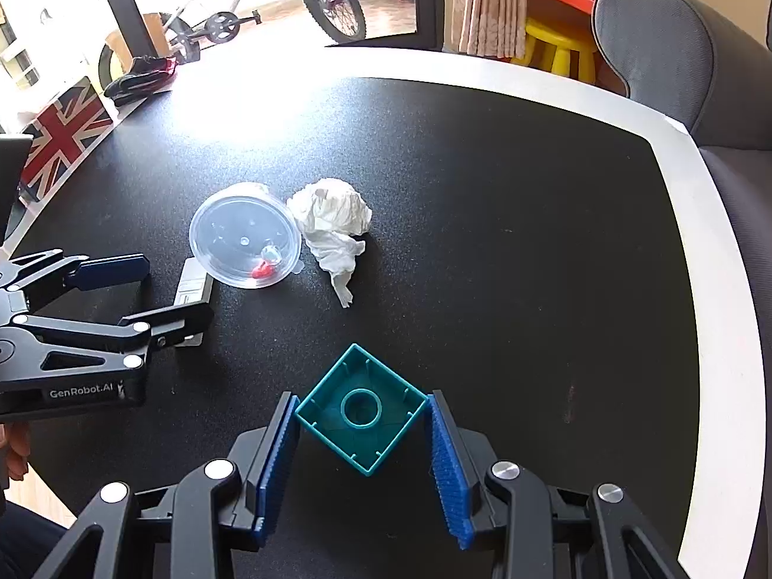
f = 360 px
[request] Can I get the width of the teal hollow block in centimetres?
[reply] 3.1
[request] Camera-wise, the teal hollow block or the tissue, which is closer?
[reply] teal hollow block
